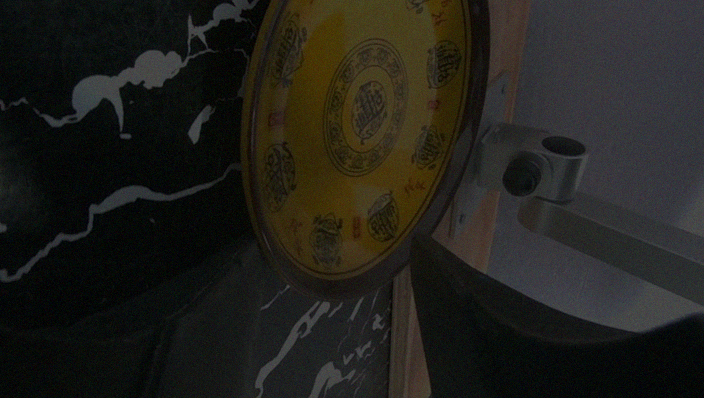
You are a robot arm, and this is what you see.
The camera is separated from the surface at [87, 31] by 88 mm.
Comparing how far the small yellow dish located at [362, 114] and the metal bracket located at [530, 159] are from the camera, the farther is the metal bracket.
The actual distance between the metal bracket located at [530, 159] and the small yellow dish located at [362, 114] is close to 171 mm.
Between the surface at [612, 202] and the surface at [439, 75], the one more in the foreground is the surface at [439, 75].
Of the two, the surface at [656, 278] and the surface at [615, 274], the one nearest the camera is the surface at [656, 278].
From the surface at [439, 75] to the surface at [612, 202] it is 364 mm.
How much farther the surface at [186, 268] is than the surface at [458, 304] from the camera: 36 mm.
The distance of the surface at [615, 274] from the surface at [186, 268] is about 508 mm.
